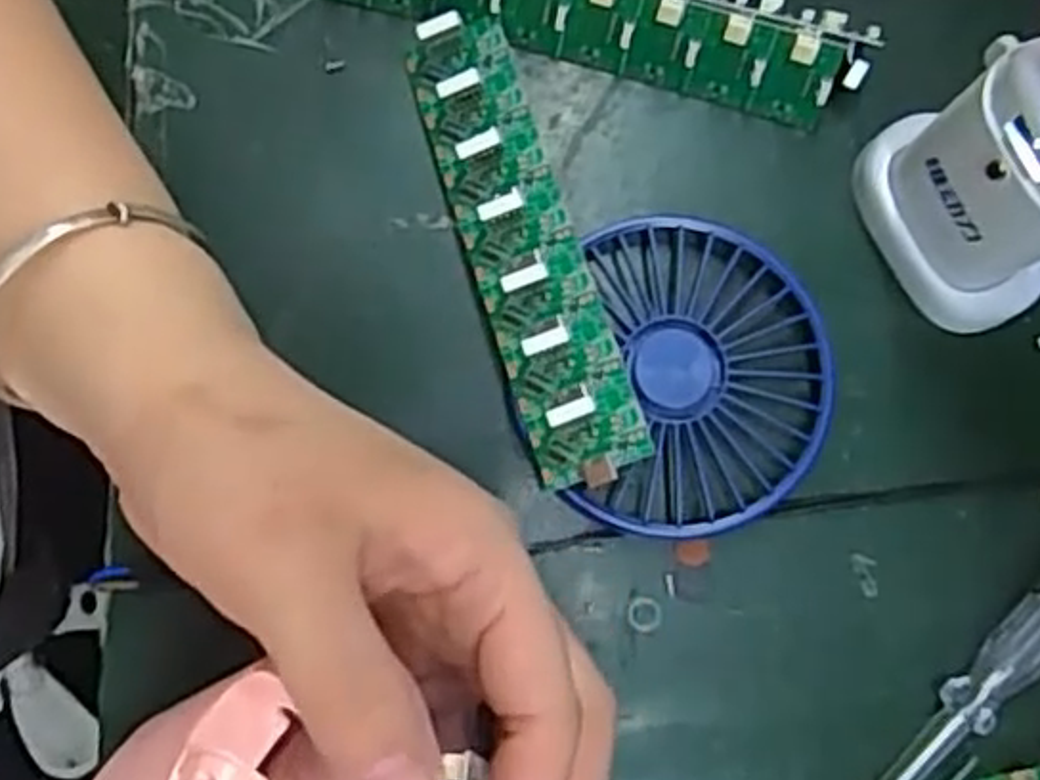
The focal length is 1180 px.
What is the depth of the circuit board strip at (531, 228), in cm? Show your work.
Endpoints: (434, 17), (600, 484)
Physical size ≈ 13.8 cm
Apparent size = sqrt((600 - 434)^2 + (484 - 17)^2) = 496 px
Depth = focal length * physical size / apparent size = 1180 * 13.8 / 496 = 32.8 cm
